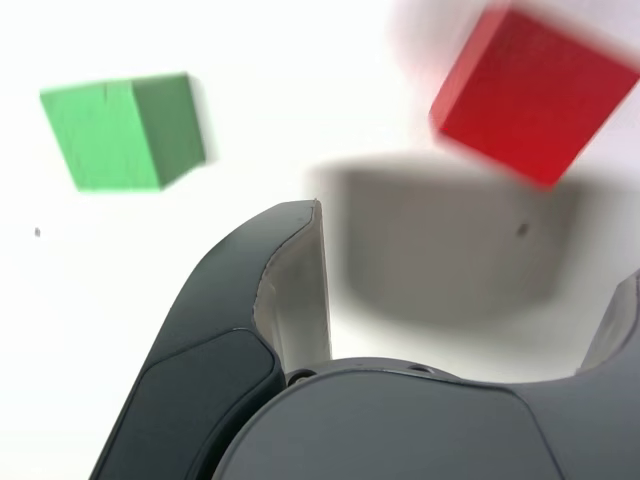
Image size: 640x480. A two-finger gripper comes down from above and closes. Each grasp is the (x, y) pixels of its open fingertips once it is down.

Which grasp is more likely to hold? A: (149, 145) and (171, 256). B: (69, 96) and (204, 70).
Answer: B

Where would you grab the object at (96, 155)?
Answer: [[128, 32], [138, 195]]

